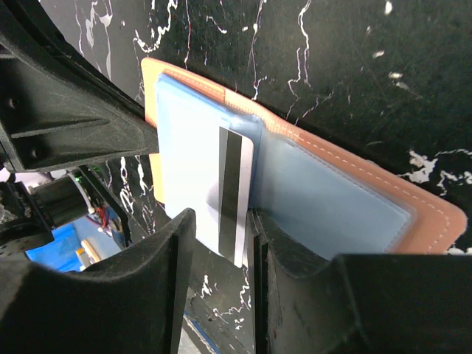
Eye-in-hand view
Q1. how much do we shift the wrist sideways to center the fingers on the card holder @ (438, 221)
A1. right 6.9cm

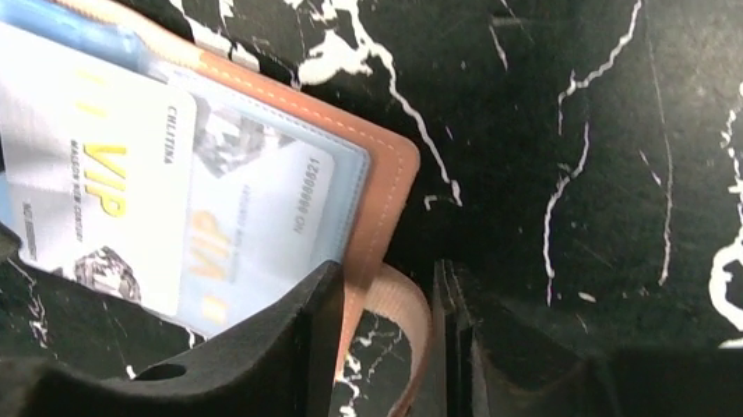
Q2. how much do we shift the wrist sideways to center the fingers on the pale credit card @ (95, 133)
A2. left 7.8cm

